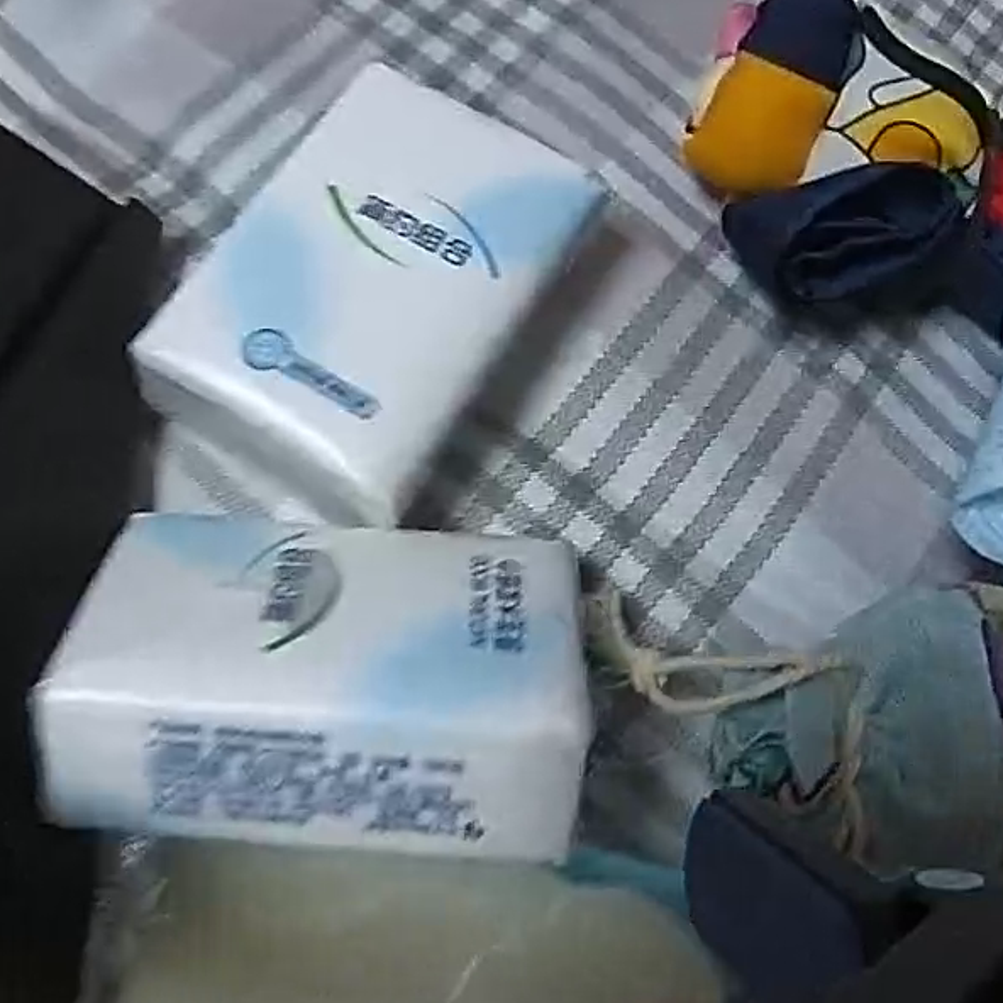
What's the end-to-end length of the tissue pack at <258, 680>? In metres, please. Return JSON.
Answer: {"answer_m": 0.074}
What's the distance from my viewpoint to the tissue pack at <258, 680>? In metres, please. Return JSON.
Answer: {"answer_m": 0.162}
